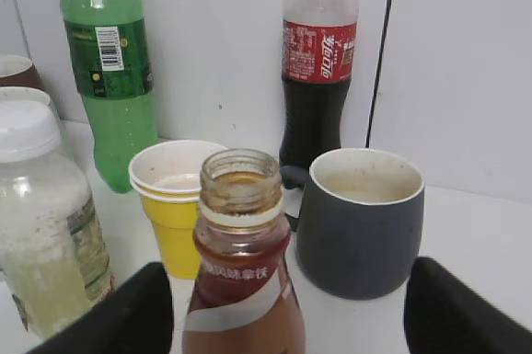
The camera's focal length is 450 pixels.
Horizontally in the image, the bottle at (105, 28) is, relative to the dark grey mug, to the left.
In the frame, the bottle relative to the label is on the left.
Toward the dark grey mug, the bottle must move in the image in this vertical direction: down.
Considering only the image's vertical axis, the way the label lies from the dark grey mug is up.
